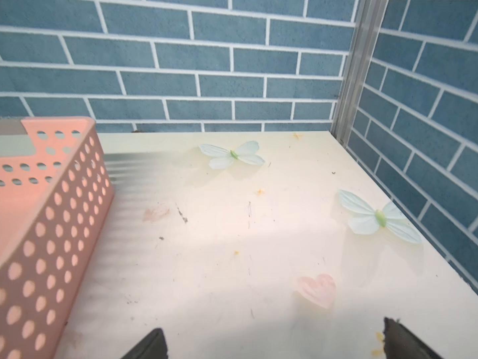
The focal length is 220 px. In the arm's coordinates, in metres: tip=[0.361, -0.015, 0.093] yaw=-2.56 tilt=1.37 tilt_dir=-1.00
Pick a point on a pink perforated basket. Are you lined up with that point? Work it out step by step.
Pink perforated basket: pixel (53, 224)
Where the gripper would land if lowered straight down: below the image
Offset right in the image: about -0.155 m
Offset up in the image: about 0.073 m
Image right, in the arm's axes = (cos(yaw), sin(yaw)) = (cos(-2.56), sin(-2.56)) = (-0.836, -0.549)
Image up, in the arm's axes = (-sin(yaw), cos(yaw)) = (0.549, -0.836)
Move = offset right * image right + offset up * image up = -0.155 * (-0.836, -0.549) + 0.073 * (0.549, -0.836) = (0.170, 0.024) m
New position = tip + move = (0.361, -0.015) + (0.170, 0.024) = (0.531, 0.009) m
Length of the move = sqrt(0.170^2 + 0.024^2) = 0.172 m
Lined up (within 0.02 m)? 0.172 >= 0.02, so no
